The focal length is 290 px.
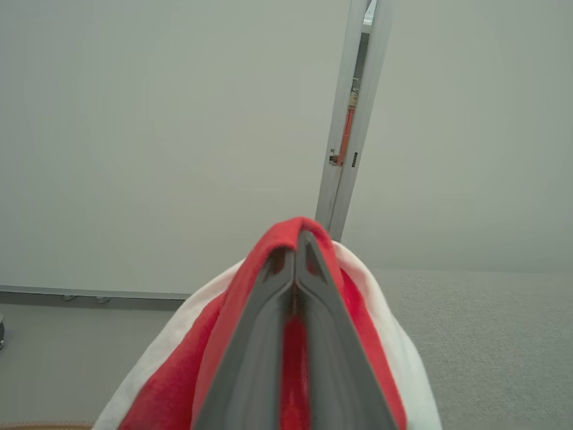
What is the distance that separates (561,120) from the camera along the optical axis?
2.251 ft

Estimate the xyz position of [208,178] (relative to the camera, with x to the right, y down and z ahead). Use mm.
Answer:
(-177, -83, 665)

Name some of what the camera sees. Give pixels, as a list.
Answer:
- red cloth (171, 383)

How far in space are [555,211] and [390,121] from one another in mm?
564

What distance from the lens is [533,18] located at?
58.7 centimetres

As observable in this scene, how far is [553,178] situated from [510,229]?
16.5 centimetres

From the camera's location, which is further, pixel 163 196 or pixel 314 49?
pixel 163 196

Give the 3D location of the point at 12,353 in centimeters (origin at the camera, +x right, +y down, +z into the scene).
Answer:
(-62.6, 31.8, 63.7)

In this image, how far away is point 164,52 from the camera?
0.549 m

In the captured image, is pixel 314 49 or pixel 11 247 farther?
pixel 11 247

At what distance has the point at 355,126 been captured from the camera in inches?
25.87

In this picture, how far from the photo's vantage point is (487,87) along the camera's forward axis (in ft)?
2.099

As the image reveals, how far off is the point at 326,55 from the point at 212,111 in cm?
26.0

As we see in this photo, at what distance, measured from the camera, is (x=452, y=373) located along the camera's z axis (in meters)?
0.311

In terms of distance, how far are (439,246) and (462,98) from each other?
0.383m

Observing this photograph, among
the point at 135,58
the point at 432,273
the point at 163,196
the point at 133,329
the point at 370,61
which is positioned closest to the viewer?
the point at 432,273

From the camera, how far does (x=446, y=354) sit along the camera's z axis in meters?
0.334

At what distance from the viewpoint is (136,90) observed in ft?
1.876
